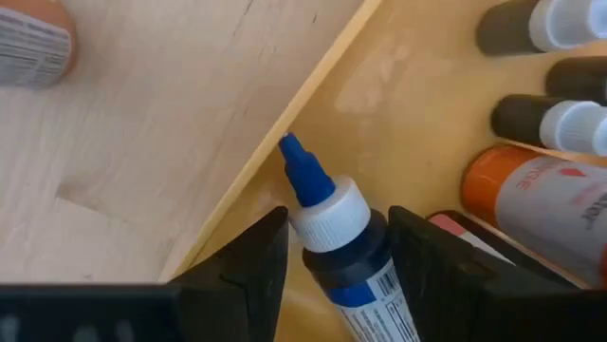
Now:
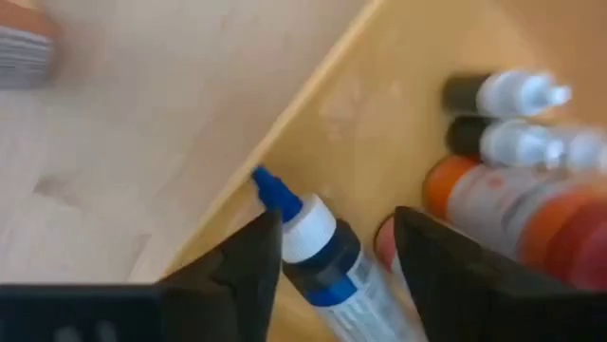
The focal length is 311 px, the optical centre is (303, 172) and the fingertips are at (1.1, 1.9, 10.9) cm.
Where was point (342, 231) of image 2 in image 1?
[375, 222]
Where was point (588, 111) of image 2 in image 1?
out of view
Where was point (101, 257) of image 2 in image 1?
[128, 264]
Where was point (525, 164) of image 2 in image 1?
[604, 154]
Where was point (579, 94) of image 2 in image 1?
out of view
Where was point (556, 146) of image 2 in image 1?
out of view
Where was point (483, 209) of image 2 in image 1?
[552, 208]
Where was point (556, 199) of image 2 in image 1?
out of view
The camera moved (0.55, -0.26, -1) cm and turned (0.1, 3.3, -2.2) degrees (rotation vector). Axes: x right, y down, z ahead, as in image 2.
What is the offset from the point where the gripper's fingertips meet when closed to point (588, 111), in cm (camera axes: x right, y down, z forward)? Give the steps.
In image 1: out of view, so can't triangulate
Depth by eye ≈ 15.0 cm
Right of the camera ≈ 13.9 cm
Down from the camera ≈ -2.9 cm
Offset = (right, down, depth) − fingertips = (13.9, -2.9, 15.0) − (1.1, 1.9, 10.9) = (12.8, -4.8, 4.1) cm
If I closed now, would that point be between the fingertips? no
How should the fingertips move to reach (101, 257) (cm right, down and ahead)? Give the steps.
In image 1: (128, 264)
Lens distortion: small
Corrected for the turn = (128, 264) rotated by (-0.1, -3.3, 2.2) degrees = (100, 260)
Parallax in y = 260 − 257 = 3 px, too small to triangulate
Depth by eye ≈ 13.7 cm
Right of the camera = (x − centre x) × depth / focal length = (101 − 303) × 13.7 / 311 = -8.9 cm
Down from the camera = (y − centre y) × depth / focal length = (257 − 172) × 13.7 / 311 = 3.7 cm
Offset = (right, down, depth) − fingertips = (-8.9, 3.7, 13.7) − (1.1, 1.9, 10.9) = (-10.0, 1.8, 2.8) cm
If I closed now, would that point be between the fingertips? no
